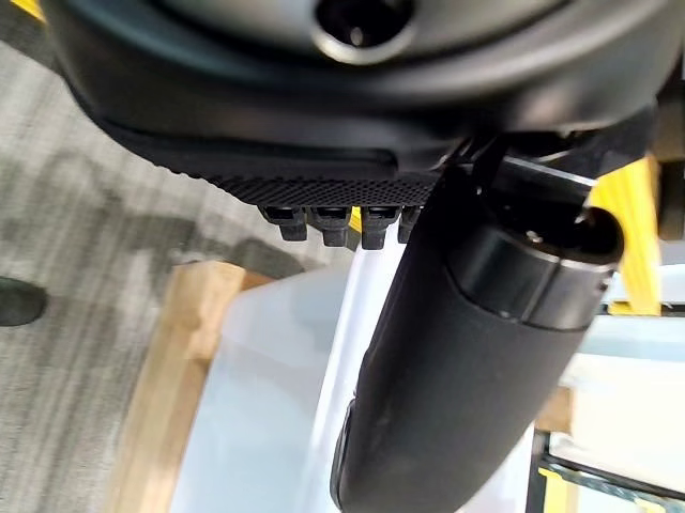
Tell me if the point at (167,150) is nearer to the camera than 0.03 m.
no

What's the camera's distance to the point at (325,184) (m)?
0.083

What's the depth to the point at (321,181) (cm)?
8.0

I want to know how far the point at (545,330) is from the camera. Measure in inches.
2.4

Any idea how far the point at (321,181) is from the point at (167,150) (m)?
0.033

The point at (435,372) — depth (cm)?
7.2

